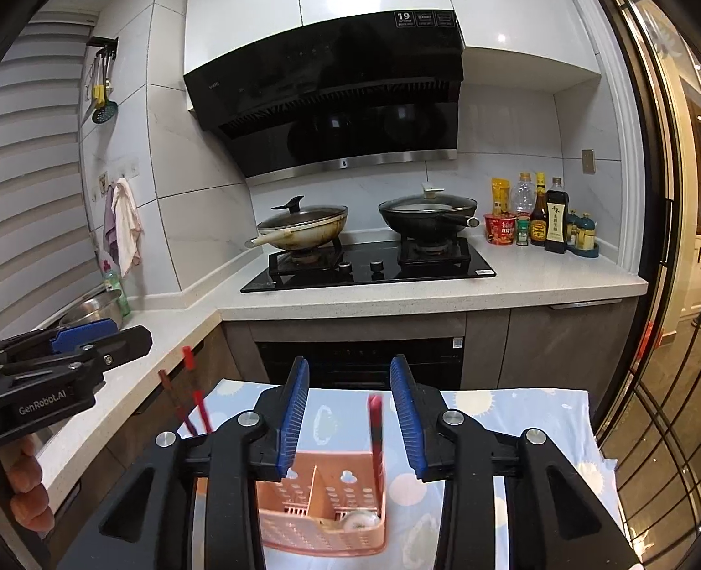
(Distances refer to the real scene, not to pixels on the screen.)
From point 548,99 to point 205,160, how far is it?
57.47 inches

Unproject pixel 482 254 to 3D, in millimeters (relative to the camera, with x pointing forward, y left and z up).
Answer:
(879, -444, 106)

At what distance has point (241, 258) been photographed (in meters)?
1.117

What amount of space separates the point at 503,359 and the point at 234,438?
0.784 metres

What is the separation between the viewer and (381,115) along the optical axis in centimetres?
87.6

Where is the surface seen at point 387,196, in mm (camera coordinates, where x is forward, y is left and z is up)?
(1127, -153, 367)

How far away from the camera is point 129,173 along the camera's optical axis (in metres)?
0.644

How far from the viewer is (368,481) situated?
0.214 metres

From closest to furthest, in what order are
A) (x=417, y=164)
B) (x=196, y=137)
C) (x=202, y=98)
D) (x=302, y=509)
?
(x=302, y=509)
(x=202, y=98)
(x=196, y=137)
(x=417, y=164)

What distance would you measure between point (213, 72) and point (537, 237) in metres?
1.282

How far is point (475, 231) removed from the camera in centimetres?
109.4

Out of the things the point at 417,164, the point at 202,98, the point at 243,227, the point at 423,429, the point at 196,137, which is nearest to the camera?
the point at 423,429

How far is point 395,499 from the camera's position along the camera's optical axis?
10.58 inches

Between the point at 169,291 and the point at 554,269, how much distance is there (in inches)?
47.11

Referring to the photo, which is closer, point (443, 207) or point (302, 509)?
point (302, 509)

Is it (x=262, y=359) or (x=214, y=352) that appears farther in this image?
(x=262, y=359)

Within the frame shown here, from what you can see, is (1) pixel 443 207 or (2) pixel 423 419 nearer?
(2) pixel 423 419

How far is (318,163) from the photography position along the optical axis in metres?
1.062

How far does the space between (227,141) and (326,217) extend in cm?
56.2

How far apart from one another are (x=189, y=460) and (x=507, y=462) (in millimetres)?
93

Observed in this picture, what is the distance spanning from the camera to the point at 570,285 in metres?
0.576

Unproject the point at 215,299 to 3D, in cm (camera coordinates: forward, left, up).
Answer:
(82.0, 42.5, -4.2)

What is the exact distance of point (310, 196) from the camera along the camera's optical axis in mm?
1178
